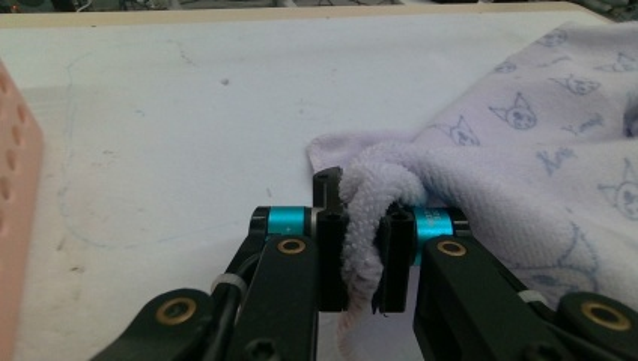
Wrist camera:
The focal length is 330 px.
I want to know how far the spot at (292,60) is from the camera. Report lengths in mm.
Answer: 254 mm.
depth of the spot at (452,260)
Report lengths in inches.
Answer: 2.7 in.
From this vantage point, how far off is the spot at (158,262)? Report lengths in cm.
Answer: 13.4 cm.
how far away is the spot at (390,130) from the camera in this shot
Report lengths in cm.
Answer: 21.2 cm.
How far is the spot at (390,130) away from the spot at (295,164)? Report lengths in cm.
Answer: 7.1 cm.
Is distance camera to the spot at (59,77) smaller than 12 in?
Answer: Yes.
